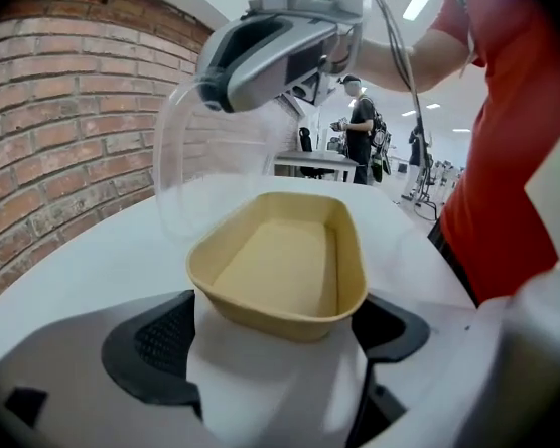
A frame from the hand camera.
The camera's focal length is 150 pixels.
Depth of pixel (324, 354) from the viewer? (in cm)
8.0 centimetres
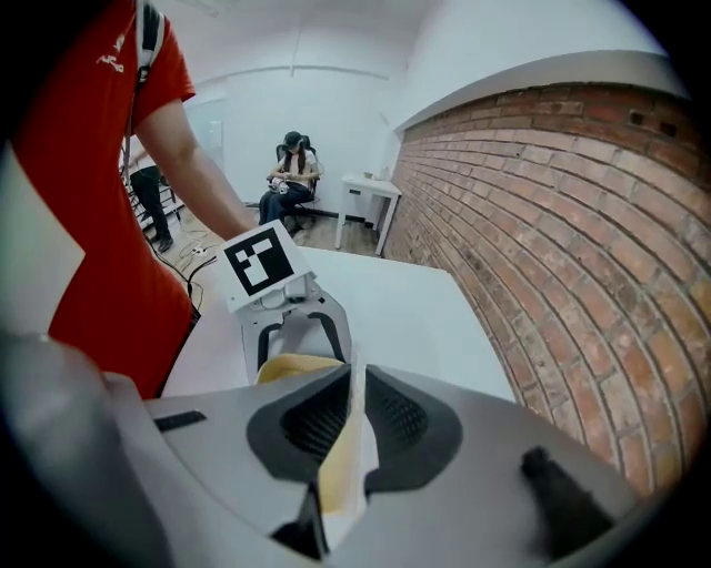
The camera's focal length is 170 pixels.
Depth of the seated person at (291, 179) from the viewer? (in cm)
169.7 centimetres
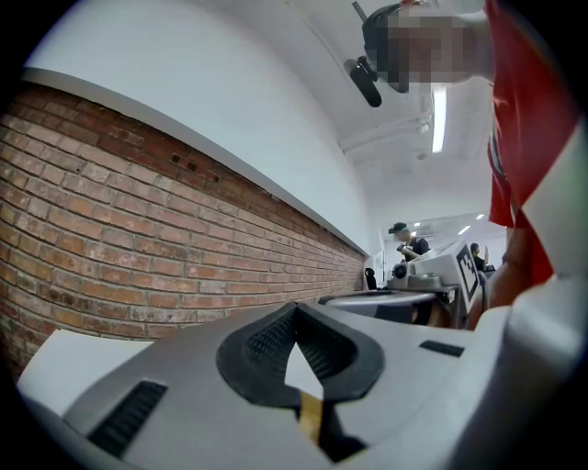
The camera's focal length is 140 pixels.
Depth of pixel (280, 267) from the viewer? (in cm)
84.6 centimetres
